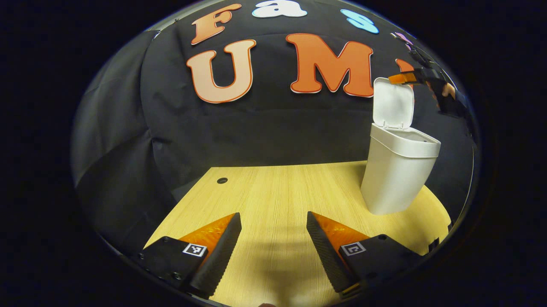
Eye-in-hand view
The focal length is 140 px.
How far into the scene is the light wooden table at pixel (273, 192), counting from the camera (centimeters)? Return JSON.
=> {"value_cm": 49.7}
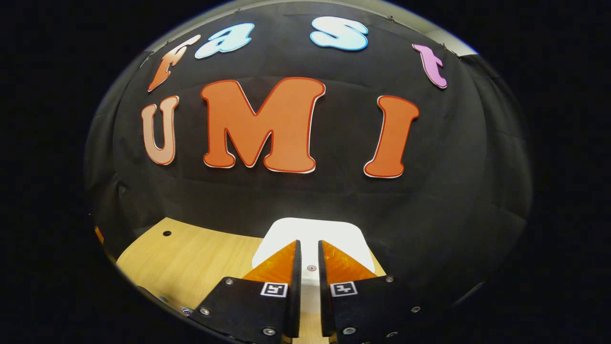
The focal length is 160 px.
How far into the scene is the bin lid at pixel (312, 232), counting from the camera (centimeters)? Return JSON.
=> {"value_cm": 30.0}
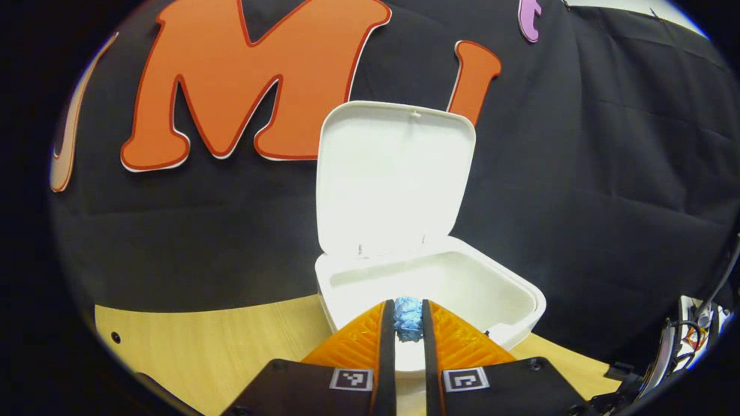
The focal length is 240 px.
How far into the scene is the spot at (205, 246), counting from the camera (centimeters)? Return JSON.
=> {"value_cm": 30.4}
